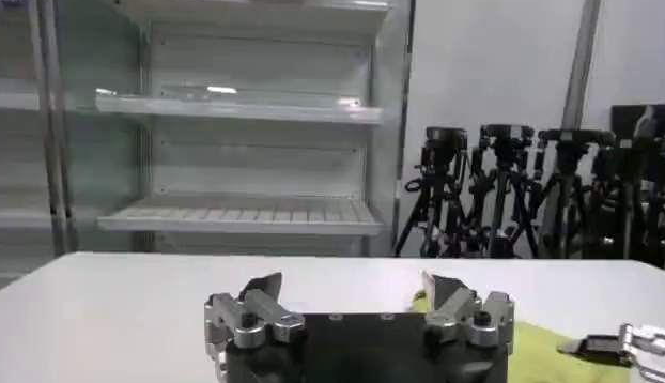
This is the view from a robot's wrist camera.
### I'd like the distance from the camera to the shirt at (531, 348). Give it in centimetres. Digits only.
41.5

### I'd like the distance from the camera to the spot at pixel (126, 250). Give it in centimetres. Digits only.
128.5

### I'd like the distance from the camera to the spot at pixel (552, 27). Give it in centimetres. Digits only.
169.9

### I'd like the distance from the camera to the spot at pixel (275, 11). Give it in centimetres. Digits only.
115.6

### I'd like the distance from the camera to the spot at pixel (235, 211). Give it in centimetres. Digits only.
122.7

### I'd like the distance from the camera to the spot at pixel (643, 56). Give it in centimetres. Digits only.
176.0

